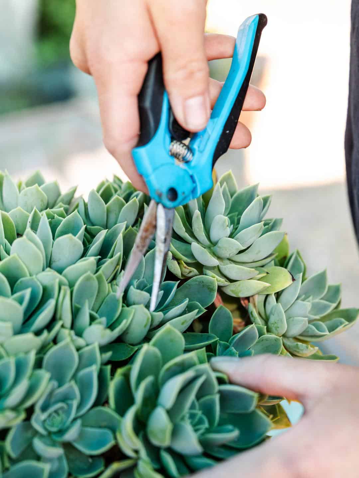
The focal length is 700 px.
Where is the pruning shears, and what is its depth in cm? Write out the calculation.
Location: (179, 157)
Edges: (119, 295), (253, 16)
Apparent span = sqrt((253 - 119)^2 + (295 - 16)^2) = 310 px
Physical span: about 17.2 cm
Distance = focal length * physical span / apparent span = 700 * 17.2 / 310 = 38.8 cm
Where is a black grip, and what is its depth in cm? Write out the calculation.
Location: (240, 98)
Edges: (214, 165), (265, 16)
Apparent span = sqrt((265 - 214)^2 + (165 - 16)^2) = 157 px
Physical span: about 9.4 cm
Distance = focal length * physical span / apparent span = 700 * 9.4 / 157 = 41.9 cm
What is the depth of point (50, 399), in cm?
33.1
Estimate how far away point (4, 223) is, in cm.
38.9
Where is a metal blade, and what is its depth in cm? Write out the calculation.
Location: (161, 249)
Edges: (153, 311), (166, 208)
Apparent span = sqrt((166 - 153)^2 + (311 - 208)^2) = 104 px
Physical span: about 5.6 cm
Distance = focal length * physical span / apparent span = 700 * 5.6 / 104 = 37.7 cm
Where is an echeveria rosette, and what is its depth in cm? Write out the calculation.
Location: (163, 311)
Edges: (101, 348), (207, 277)
Apparent span = sqrt((207 - 101)^2 + (348 - 277)^2) = 128 px
Physical span: about 6.8 cm
Distance = focal length * physical span / apparent span = 700 * 6.8 / 128 = 37.2 cm
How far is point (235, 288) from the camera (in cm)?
40.0
